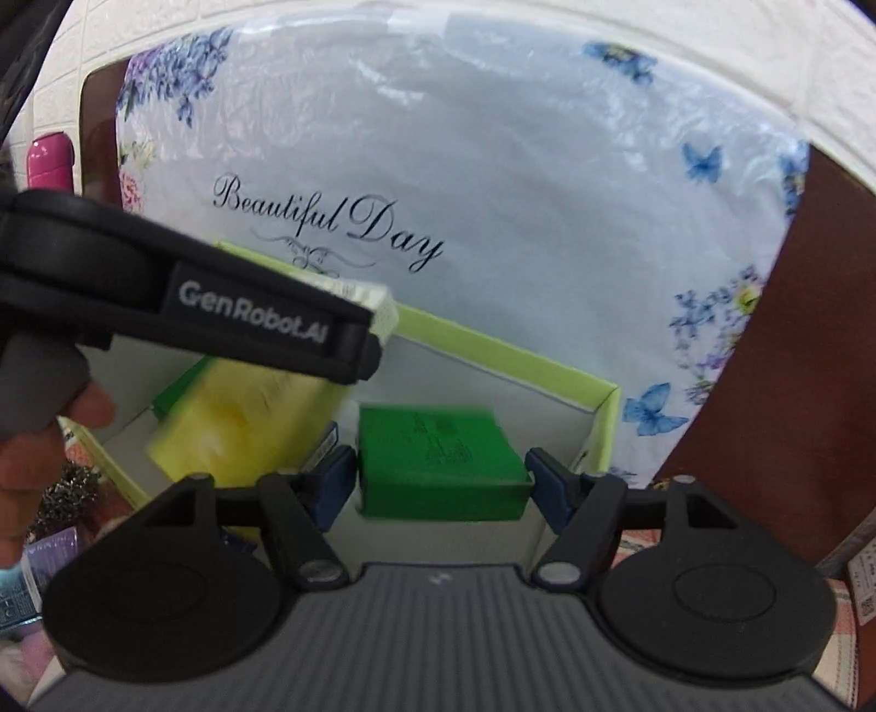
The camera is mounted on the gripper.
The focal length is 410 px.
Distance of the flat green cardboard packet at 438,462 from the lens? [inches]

Relative to the camera, the flat green cardboard packet at 438,462 sits at a depth of 4.8 in.

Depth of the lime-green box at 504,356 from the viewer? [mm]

The distance between the lens and the lime-green box at 504,356 is 207 mm.

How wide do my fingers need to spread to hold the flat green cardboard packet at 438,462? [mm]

Side to side, the width of the flat green cardboard packet at 438,462 is about 51 mm.

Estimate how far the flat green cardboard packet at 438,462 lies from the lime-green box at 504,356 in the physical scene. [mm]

The straight-line distance between the lime-green box at 504,356 and the flat green cardboard packet at 438,462 is 97 mm.

